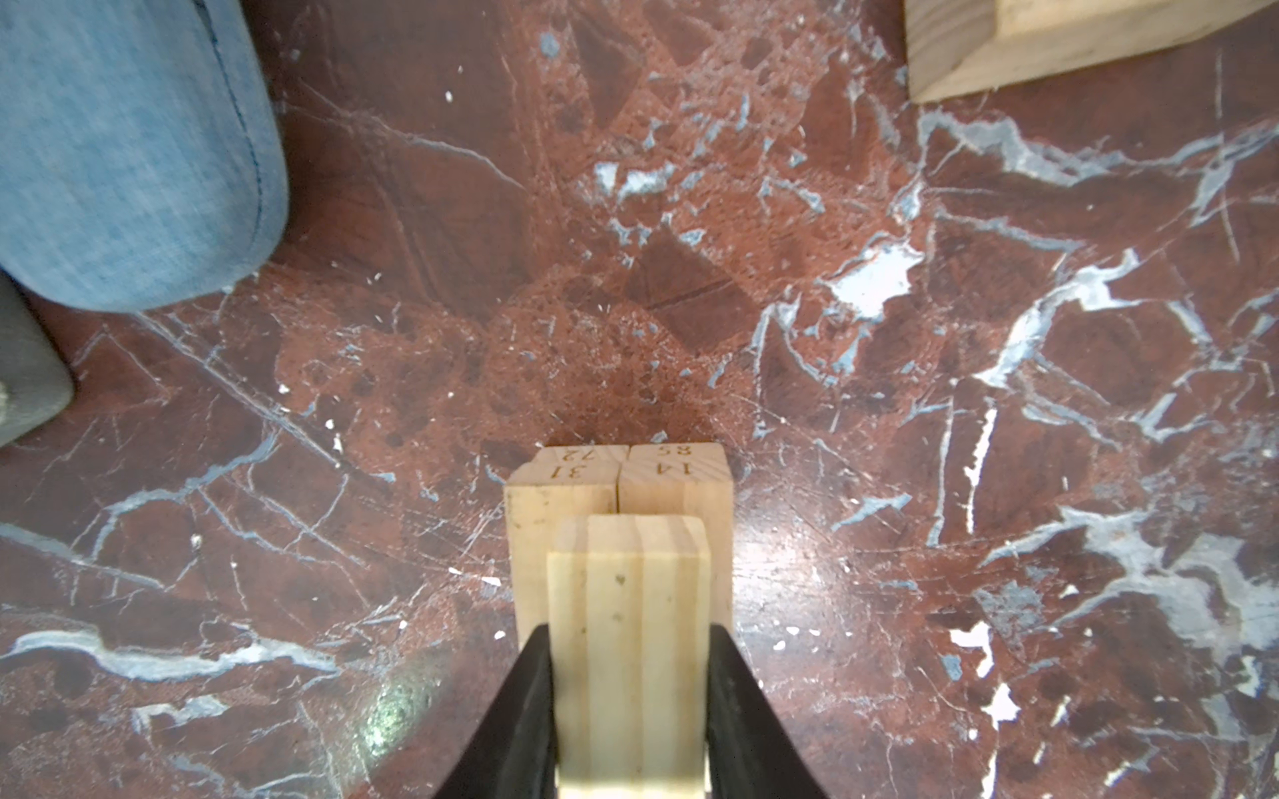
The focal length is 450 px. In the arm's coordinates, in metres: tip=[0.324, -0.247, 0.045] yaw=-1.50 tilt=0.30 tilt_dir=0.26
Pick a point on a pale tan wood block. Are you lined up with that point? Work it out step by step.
Pale tan wood block: pixel (630, 574)
Going straight down, the gripper lands at: (633, 657)
Error right in the image: about 0.001 m
Error up in the image: about 0.024 m
Image right, in the arm's axes = (cos(yaw), sin(yaw)) = (cos(-1.50), sin(-1.50)) = (0.071, -0.997)
Image up, in the arm's axes = (-sin(yaw), cos(yaw)) = (0.997, 0.071)
Move = error right * image right + error up * image up = 0.001 * (0.071, -0.997) + 0.024 * (0.997, 0.071) = (0.024, 0.001) m
Target = tip + move = (0.324, -0.247) + (0.024, 0.001) = (0.348, -0.246) m
Length of the move = sqrt(0.024^2 + 0.001^2) = 0.024 m
Lined up (within 0.02 m)? 0.024 >= 0.02, so no
